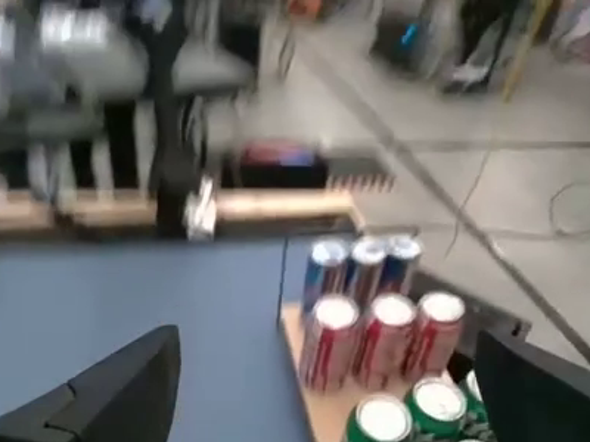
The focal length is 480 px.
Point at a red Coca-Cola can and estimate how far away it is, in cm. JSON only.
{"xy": [440, 314], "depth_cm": 59.8}
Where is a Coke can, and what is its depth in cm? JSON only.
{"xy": [332, 339], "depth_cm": 57.3}
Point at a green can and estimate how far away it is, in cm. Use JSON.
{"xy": [378, 432], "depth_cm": 45.1}
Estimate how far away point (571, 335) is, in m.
2.071
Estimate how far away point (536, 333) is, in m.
2.044
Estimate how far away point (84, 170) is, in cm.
122.1
